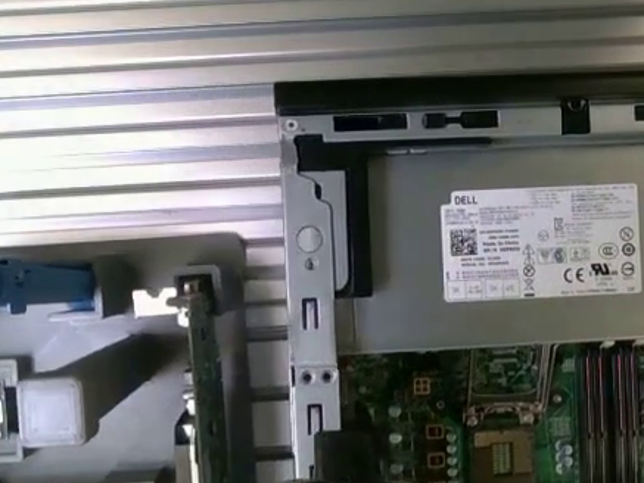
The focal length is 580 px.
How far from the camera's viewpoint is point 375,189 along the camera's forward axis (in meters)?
0.226

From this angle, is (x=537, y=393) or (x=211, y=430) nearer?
(x=211, y=430)

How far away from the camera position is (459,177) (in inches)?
8.96

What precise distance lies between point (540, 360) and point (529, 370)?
1.3cm

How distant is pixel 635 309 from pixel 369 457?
0.142 m

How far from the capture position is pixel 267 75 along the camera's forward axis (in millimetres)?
380

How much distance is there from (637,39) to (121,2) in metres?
0.336

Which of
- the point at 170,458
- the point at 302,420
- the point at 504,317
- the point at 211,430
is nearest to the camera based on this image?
the point at 302,420

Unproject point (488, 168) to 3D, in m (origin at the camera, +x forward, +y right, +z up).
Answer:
(0.228, 0.064, 0.028)

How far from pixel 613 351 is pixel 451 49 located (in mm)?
218

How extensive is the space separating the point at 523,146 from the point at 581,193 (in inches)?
1.16

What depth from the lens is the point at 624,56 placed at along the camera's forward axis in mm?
389

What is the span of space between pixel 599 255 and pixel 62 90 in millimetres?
329

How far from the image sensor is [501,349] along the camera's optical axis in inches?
14.53

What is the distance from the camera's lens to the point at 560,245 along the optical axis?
229mm

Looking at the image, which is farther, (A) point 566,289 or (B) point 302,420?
(A) point 566,289

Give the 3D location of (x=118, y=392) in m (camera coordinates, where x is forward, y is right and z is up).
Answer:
(0.293, -0.105, -0.078)

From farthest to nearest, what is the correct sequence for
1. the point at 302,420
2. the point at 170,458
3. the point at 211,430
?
the point at 170,458 > the point at 211,430 > the point at 302,420

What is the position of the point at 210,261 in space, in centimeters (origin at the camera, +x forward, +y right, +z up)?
(37.0, -7.2, -1.3)

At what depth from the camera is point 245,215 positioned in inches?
14.83

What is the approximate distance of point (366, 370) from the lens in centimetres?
36.3

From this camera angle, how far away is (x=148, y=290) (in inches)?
14.39

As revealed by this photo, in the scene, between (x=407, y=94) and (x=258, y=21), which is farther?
(x=258, y=21)
